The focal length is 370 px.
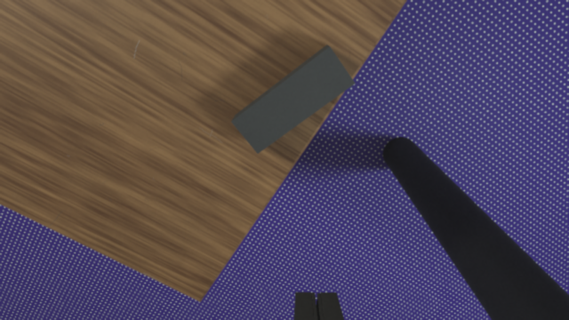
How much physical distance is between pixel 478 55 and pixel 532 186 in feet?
1.338

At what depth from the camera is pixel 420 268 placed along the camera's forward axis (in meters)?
1.122

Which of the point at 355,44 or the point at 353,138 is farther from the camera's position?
the point at 353,138

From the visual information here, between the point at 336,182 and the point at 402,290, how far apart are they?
428 millimetres

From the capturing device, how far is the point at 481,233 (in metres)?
0.538

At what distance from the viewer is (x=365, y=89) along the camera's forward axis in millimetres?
935

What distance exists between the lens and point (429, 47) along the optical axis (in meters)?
0.897

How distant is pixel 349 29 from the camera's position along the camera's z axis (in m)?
0.239

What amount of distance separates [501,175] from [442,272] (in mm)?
341

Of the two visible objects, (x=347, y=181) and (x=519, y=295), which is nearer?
(x=519, y=295)

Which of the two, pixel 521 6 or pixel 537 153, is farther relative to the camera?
pixel 537 153

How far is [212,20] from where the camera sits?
0.238 meters

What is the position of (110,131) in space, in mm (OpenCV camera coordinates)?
(-125, -21, 265)

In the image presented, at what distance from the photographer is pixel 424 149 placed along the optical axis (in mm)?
989

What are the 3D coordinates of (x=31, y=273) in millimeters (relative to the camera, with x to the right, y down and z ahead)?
(-788, 353, 1150)

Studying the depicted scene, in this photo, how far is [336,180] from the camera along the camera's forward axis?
102.4 cm

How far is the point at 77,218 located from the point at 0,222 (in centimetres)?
105.2
